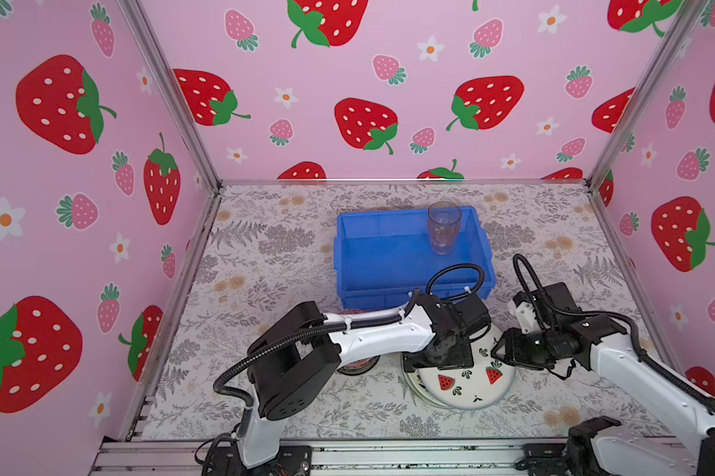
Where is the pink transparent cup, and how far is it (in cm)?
(444, 217), 104.8 cm
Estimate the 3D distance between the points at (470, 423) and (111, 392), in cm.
73.2
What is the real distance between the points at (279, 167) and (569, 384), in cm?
96.5
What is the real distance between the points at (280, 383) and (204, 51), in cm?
82.4
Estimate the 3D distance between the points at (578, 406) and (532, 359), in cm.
19.5
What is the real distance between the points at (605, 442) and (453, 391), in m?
0.281
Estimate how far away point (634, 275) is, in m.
1.084
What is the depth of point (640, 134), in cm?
108.9
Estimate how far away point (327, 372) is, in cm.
47.6
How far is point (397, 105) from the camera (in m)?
1.072
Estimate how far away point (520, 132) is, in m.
1.141
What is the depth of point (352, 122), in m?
1.112
